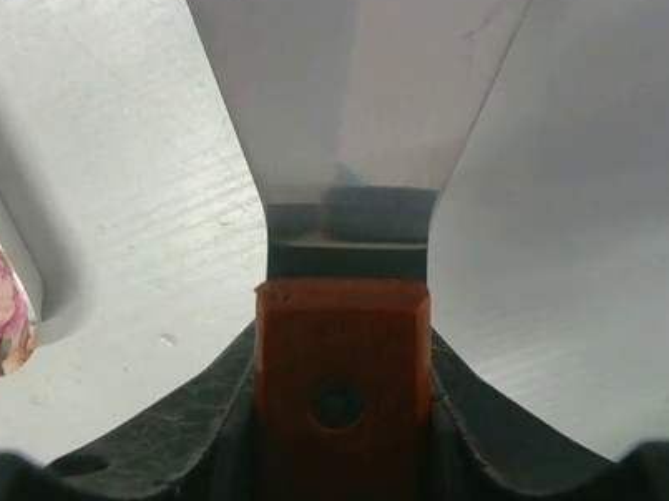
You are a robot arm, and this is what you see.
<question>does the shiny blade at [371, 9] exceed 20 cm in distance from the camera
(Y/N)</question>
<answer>N</answer>
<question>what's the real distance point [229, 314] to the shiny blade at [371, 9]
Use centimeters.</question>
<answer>11.8 cm</answer>
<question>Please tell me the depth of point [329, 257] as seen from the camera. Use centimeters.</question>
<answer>11.2 cm</answer>
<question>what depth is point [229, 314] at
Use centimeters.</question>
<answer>20.1 cm</answer>
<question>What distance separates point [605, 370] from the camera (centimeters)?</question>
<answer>19.1 cm</answer>
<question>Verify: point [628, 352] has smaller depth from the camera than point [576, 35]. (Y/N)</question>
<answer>N</answer>
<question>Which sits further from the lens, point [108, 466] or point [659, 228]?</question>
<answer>Point [659, 228]</answer>
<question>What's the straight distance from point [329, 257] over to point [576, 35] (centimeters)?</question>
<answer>8.2 cm</answer>
